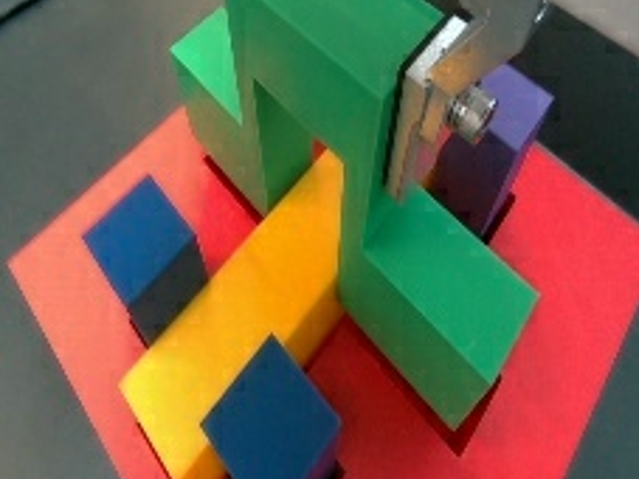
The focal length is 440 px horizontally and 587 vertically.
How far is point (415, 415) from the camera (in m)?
0.180
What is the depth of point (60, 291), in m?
0.207
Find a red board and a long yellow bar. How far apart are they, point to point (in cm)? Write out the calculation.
Red board: pixel (592, 266), depth ≈ 20.8 cm
Long yellow bar: pixel (280, 283), depth ≈ 17.5 cm
Gap in the image plane ≈ 14.7 cm
Depth gap = 20.8 - 17.5 = 3.3 cm
Straight-line distance = √(gap in the image plane² + depth gap²) = √(14.7² + 3.3²) = 15.1 cm
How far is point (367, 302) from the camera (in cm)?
17.2
